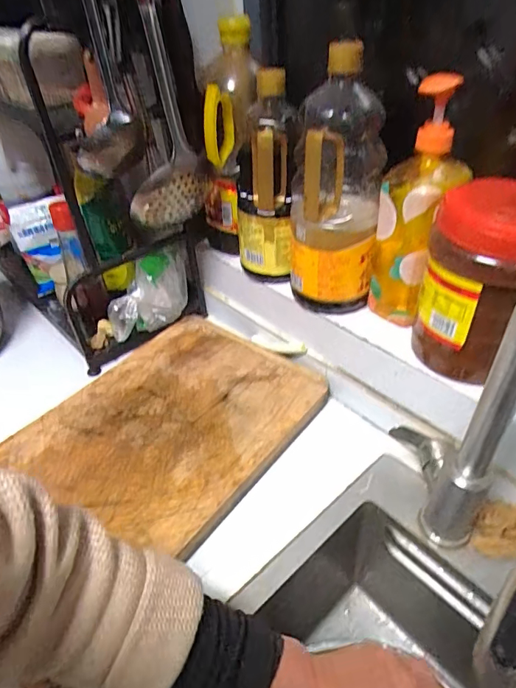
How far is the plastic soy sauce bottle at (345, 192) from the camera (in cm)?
54.8
